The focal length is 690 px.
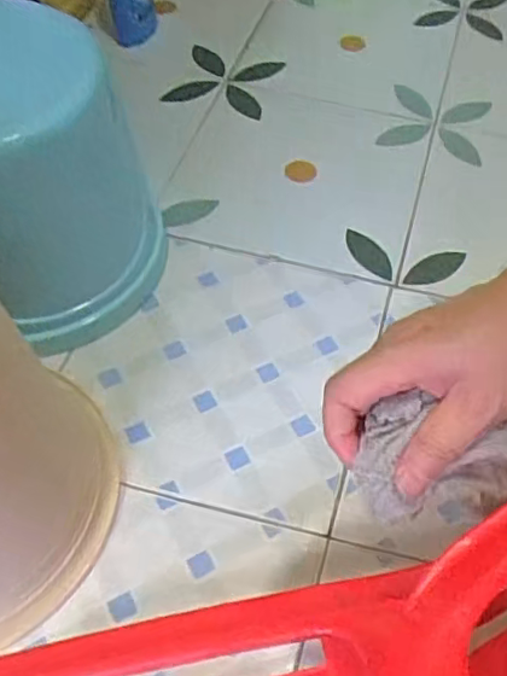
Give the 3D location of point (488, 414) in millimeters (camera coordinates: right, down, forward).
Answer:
(109, 36, 312)

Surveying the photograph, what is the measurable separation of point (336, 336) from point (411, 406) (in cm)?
40.2

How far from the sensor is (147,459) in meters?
0.653

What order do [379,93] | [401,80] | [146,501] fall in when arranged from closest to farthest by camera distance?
[146,501]
[379,93]
[401,80]

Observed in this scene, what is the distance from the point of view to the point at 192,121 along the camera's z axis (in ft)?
3.214

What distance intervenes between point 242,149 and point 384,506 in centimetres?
74.7

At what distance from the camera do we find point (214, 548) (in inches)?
23.67

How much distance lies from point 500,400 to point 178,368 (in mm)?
449

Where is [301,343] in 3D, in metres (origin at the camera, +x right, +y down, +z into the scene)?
(0.051, 0.006, 0.730)

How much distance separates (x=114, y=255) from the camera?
0.744 metres

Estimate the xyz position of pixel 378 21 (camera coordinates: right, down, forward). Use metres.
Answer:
(0.203, -0.514, 1.117)

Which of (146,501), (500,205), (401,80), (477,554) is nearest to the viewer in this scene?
(477,554)

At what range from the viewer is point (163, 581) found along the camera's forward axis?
58.6cm

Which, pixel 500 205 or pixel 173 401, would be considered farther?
pixel 500 205

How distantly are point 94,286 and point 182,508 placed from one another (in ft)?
0.845

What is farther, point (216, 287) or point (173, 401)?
point (216, 287)

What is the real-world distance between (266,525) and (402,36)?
861 mm

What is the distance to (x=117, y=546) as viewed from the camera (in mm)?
606

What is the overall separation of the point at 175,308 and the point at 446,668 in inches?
21.03

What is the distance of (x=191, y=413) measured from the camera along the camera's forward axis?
0.680 meters

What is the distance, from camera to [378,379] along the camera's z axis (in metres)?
0.333

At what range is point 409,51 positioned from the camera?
1.111 m

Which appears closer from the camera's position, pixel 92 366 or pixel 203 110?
pixel 92 366
